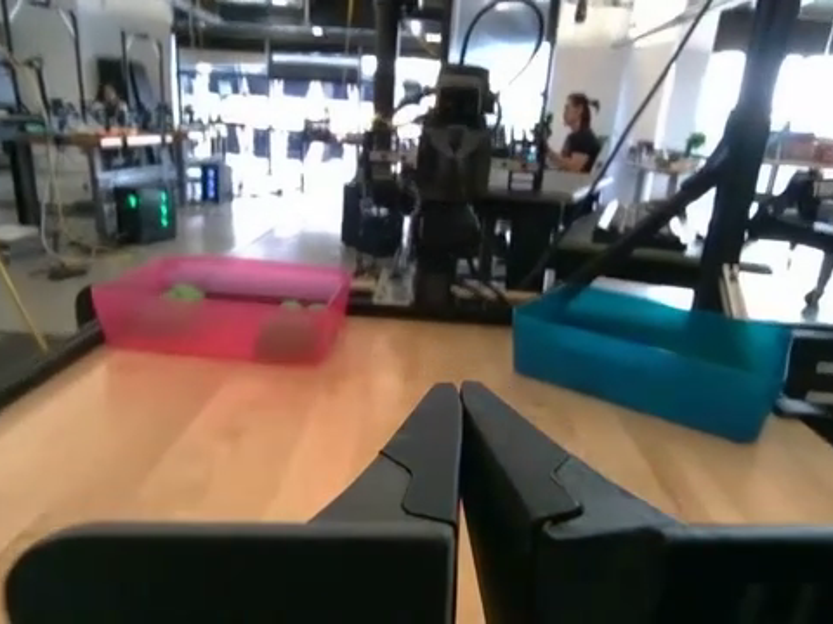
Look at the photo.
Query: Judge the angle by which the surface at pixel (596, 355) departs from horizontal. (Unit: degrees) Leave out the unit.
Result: 83
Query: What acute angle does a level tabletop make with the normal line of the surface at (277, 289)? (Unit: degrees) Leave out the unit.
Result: 18
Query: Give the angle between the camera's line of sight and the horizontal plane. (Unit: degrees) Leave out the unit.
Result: 19
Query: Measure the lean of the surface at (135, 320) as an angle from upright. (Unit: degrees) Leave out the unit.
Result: 3
